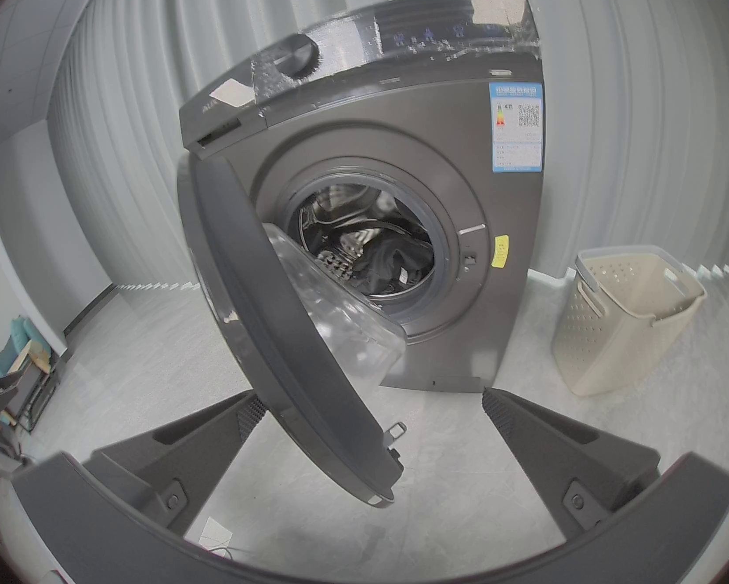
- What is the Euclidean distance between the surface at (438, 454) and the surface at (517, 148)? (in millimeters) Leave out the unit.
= 657
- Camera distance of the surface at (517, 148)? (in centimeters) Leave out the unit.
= 21.2
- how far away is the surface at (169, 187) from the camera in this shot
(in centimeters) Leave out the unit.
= 100.9
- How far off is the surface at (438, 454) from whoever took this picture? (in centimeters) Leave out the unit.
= 49.9
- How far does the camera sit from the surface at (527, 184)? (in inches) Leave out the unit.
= 9.3
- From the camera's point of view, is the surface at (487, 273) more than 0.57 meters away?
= No
